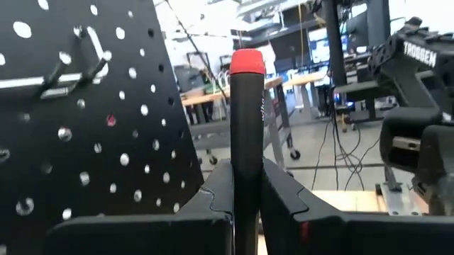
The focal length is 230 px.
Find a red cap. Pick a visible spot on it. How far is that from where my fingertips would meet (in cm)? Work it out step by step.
Where the fingertips would meet: at (250, 169), depth: about 11.0 cm
Red cap: at (246, 63), depth: about 8.4 cm
Ahead = object depth - fingertip depth = 8.4 - 11.0 = -2.6 cm
Right of the fingertips: about -0.4 cm
Down from the fingertips: about -4.3 cm
Distance = sqrt(ahead^2 + right^2 + down^2) = sqrt((-2.6)^2 + (-0.4)^2 + (-4.3)^2) = 5.0 cm
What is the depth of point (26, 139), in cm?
10.2
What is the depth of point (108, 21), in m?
0.138
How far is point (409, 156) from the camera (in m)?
0.212
